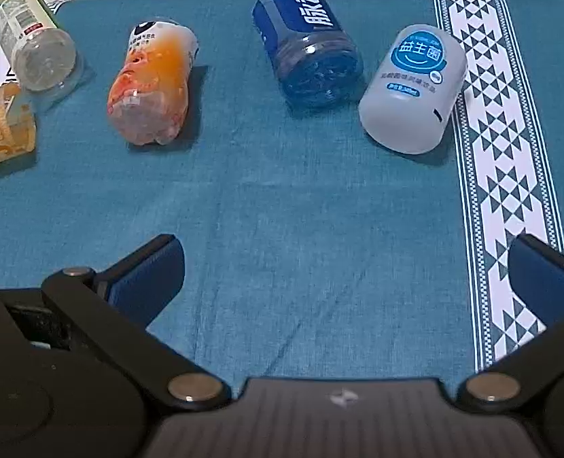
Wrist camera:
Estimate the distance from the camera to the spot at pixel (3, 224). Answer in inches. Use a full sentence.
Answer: The camera's distance to the spot at pixel (3, 224) comes out to 14.5 inches.
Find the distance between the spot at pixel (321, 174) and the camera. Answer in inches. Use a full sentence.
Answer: The range from the camera to the spot at pixel (321, 174) is 14.0 inches.
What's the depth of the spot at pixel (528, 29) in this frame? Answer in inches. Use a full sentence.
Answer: The spot at pixel (528, 29) sits 15.3 inches from the camera.
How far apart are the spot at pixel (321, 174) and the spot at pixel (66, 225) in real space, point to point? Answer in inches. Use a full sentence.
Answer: A straight line from the spot at pixel (321, 174) to the spot at pixel (66, 225) would be 7.7 inches long.
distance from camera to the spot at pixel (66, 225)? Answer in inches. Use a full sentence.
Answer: The distance between the lens and the spot at pixel (66, 225) is 14.2 inches.
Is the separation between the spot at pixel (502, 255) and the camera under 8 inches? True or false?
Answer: false
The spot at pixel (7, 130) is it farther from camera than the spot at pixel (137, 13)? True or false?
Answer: false
